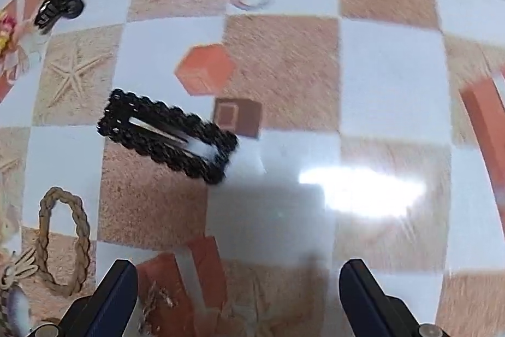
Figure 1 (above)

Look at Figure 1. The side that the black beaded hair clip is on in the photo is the left.
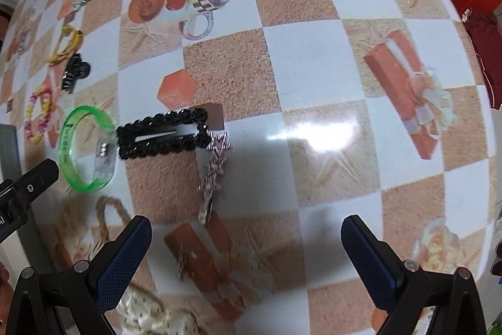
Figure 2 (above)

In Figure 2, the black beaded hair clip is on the left.
